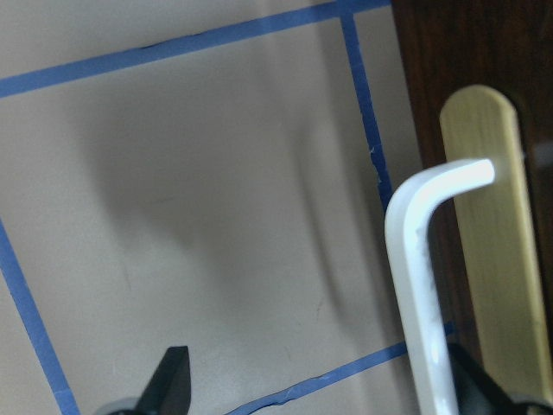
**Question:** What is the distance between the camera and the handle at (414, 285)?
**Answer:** 14.8 cm

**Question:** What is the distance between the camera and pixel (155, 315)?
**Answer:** 25.7 cm

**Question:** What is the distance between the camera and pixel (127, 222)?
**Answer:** 24.7 cm

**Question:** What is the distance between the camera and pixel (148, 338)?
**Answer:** 25.7 cm

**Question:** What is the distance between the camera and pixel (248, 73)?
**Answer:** 25.3 cm

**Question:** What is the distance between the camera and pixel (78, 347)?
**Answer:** 24.8 cm

